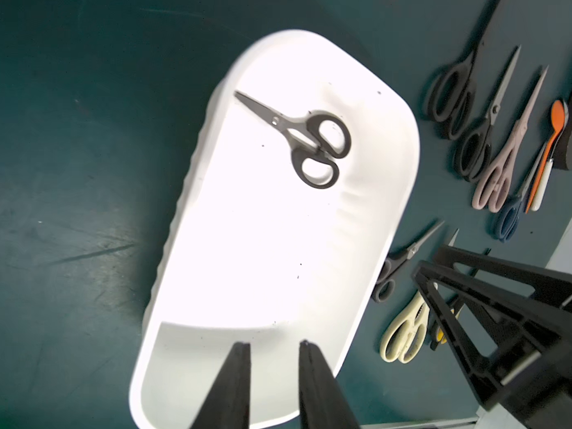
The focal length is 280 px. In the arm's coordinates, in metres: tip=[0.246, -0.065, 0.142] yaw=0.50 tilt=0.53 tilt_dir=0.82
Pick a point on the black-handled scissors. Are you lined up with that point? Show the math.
Black-handled scissors: at (300, 130)
Going straight down, the gripper lands at: (192, 228)
Gap right in the picture ≈ 0.089 m
Gap up in the picture ≈ 0.063 m
Picture right, in the arm's axes = (cos(yaw), sin(yaw)) = (cos(0.50), sin(0.50)) = (0.878, 0.479)
Picture up, in the arm's axes = (-sin(yaw), cos(yaw)) = (-0.479, 0.878)
Move = gap right * picture right + gap up * picture up = 0.089 * (0.878, 0.479) + 0.063 * (-0.479, 0.878) = (0.048, 0.098) m
New position = tip + move = (0.246, -0.065) + (0.048, 0.098) = (0.294, 0.033) m
Length of the move = sqrt(0.048^2 + 0.098^2) = 0.109 m
Lined up (within 0.02 m)? 0.109 >= 0.02, so no
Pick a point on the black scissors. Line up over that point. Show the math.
Black scissors: at (451, 99)
Going straight down, the gripper lands at: (192, 228)
Gap right in the picture ≈ 0.280 m
Gap up in the picture ≈ 0.087 m
Picture right, in the arm's axes = (cos(yaw), sin(yaw)) = (cos(0.50), sin(0.50)) = (0.878, 0.479)
Picture up, in the arm's axes = (-sin(yaw), cos(yaw)) = (-0.479, 0.878)
Move = gap right * picture right + gap up * picture up = 0.280 * (0.878, 0.479) + 0.087 * (-0.479, 0.878) = (0.204, 0.211) m
New position = tip + move = (0.246, -0.065) + (0.204, 0.211) = (0.450, 0.146) m
Length of the move = sqrt(0.204^2 + 0.211^2) = 0.293 m
Lined up before the move (within 0.02 m)? 0.293 >= 0.02, so no
